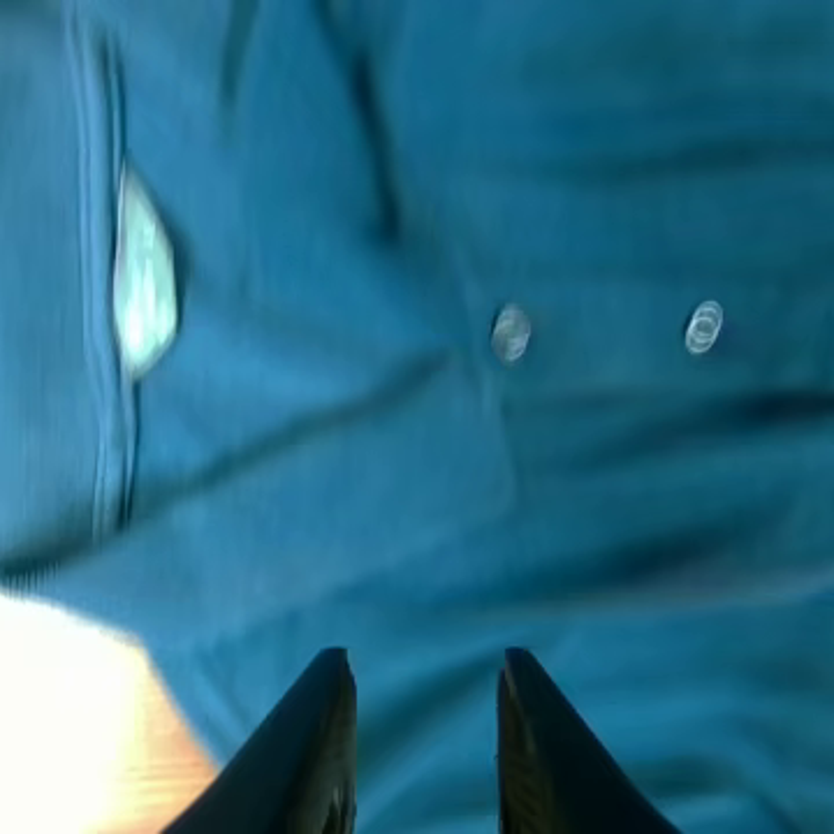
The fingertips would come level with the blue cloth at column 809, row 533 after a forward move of 6 in.
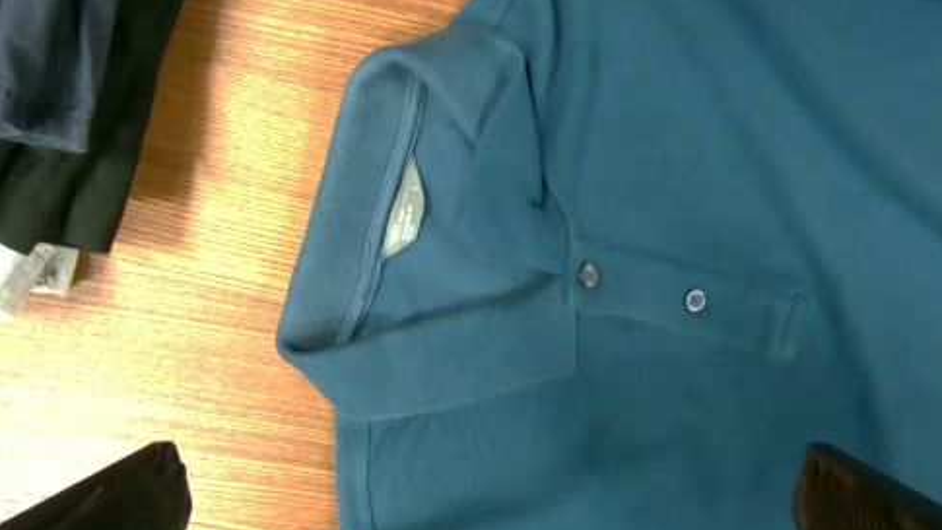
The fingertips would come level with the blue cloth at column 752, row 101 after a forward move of 10 in.
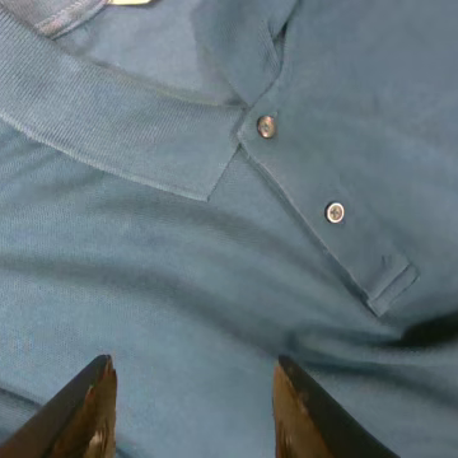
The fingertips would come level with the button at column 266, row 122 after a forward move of 6 in.
